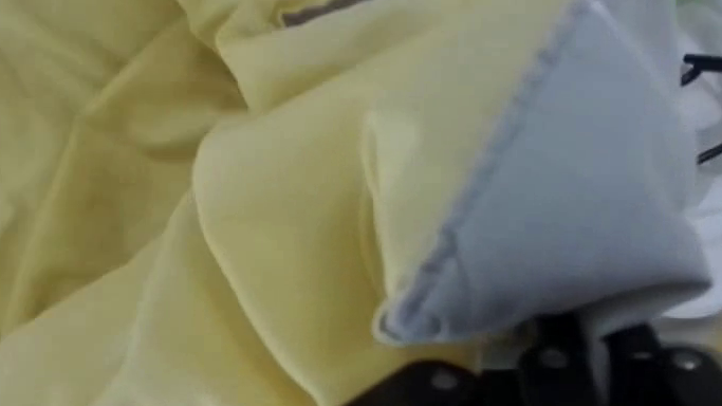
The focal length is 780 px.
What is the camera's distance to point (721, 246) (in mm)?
548

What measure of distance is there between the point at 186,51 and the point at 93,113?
0.051 m

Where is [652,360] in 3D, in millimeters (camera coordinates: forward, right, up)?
(124, 49, -26)

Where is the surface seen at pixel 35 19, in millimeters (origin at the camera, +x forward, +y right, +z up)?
(355, -140, 79)

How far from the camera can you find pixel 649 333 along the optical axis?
0.442 ft

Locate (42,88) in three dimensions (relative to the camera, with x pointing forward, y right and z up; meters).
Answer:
(0.366, -0.142, 0.051)

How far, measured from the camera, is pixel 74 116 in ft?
1.226

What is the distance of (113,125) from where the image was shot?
0.380 metres

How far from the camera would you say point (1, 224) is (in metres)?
0.376

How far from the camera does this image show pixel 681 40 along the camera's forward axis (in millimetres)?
454

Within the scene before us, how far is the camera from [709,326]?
57.8 cm

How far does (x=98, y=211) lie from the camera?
388 mm

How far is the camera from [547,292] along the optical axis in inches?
5.83

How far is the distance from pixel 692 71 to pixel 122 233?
33.8 centimetres

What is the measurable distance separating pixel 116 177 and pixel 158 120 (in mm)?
34
